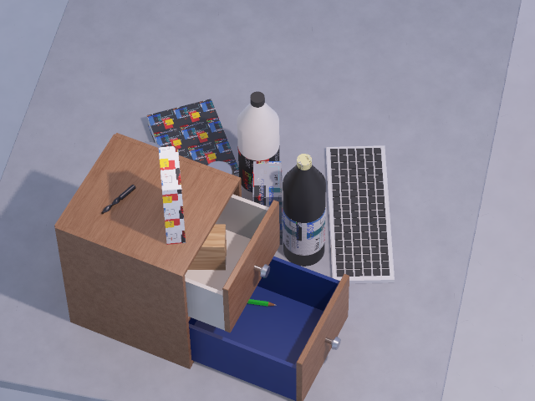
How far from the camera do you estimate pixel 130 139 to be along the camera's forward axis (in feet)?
13.278

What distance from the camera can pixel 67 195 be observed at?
14.385ft

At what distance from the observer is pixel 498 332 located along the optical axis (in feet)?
17.066

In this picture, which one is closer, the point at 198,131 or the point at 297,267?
the point at 297,267

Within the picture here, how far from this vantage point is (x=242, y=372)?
4.061 m

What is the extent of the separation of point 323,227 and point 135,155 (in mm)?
440

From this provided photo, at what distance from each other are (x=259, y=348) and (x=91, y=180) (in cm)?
49.7

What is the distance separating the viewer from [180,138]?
14.545 ft

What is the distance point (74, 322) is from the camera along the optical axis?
4.178 m

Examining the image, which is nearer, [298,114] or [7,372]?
[7,372]

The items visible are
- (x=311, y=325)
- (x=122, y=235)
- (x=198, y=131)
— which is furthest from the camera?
(x=198, y=131)

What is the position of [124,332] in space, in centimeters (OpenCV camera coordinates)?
(-29.1, 27.0, 411.8)

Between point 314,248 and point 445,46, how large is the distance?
68.3cm

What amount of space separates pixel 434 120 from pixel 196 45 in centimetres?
58.0

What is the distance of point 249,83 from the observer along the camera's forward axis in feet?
14.986

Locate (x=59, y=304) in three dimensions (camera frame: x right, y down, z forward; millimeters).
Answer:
(-433, 217, 4214)

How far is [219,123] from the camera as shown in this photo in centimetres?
445.7

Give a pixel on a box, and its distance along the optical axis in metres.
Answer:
(172, 195), 3.767 metres

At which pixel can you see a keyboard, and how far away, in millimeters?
[359, 214], 4326 millimeters
